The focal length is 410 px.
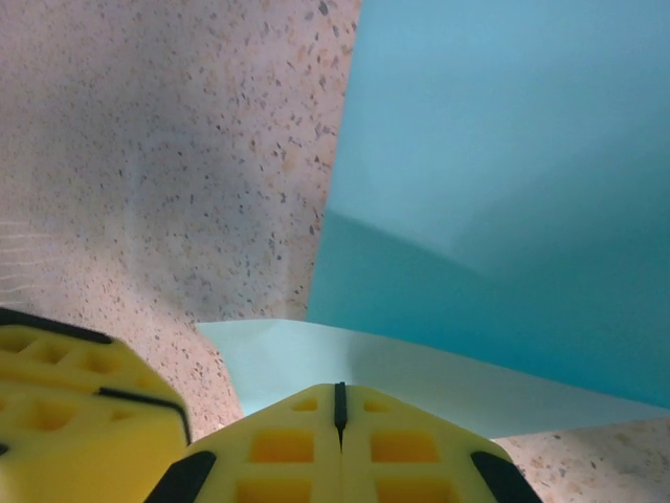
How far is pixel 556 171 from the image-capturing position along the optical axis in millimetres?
89

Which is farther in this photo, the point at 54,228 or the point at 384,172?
the point at 54,228

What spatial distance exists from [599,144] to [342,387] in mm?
74

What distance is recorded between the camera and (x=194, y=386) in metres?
0.20

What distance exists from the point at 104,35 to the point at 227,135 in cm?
12.8

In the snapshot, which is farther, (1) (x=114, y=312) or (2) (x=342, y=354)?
(1) (x=114, y=312)

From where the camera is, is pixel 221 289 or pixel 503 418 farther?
pixel 221 289

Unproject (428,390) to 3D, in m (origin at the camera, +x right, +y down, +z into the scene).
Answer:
(0.026, 0.038, 0.117)

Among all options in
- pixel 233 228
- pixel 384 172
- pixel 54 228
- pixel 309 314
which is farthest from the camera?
pixel 54 228

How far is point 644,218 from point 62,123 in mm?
326

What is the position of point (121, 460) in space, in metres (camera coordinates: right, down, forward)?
(-0.047, 0.045, 0.090)

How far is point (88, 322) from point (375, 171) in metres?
0.25

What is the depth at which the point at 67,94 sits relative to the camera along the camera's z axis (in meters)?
0.27

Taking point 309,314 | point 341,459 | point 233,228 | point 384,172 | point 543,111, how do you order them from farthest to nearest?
point 233,228
point 309,314
point 384,172
point 543,111
point 341,459

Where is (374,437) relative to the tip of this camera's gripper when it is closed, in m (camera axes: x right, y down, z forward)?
(0.005, -0.004, -0.024)

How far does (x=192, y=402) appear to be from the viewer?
19.9 cm

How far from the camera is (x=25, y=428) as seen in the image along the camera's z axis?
0.278 feet

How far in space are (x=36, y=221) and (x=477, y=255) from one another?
1.206ft

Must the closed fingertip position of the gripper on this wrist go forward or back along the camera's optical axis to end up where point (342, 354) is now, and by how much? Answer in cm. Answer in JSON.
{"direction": "forward", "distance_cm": 4.2}

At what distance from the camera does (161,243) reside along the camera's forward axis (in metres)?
0.20

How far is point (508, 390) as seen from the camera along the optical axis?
0.10m

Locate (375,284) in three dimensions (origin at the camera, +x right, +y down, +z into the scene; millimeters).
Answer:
(12, 9, 123)

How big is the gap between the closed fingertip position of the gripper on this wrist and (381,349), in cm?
3.5

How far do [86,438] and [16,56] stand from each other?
374mm

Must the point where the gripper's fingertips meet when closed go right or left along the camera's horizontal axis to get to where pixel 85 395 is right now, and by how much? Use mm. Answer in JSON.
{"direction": "left", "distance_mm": 61}

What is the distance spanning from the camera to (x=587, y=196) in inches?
3.39

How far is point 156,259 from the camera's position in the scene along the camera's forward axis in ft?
0.68
